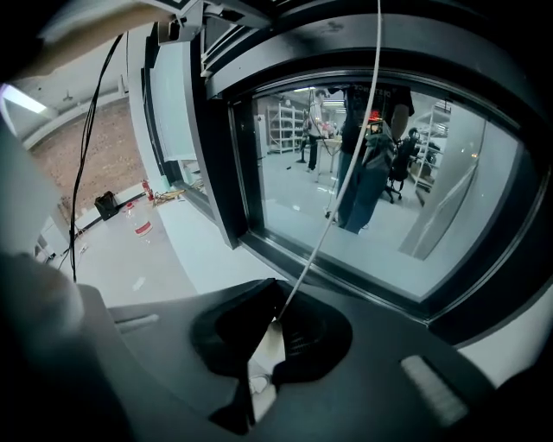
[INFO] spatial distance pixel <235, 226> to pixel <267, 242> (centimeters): 18
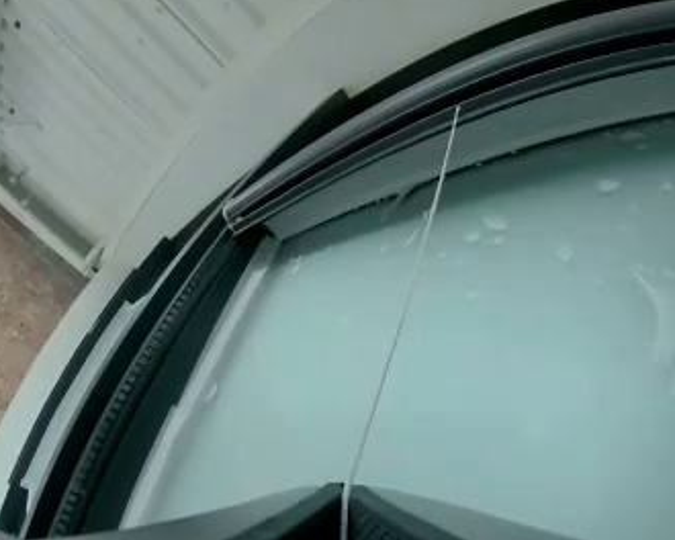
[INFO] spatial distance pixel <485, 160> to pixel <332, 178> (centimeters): 21
